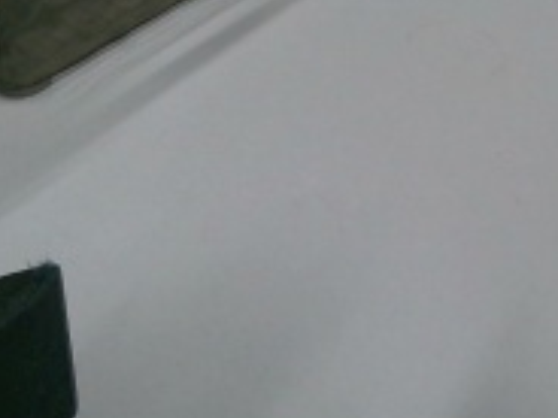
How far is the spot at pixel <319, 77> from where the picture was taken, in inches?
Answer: 9.4
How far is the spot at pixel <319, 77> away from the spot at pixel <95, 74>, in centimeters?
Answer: 7.7
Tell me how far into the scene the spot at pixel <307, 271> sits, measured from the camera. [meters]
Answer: 0.176
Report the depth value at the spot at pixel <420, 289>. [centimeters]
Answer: 17.2
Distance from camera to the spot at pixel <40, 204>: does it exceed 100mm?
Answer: Yes.
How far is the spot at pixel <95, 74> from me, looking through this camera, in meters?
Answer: 0.232
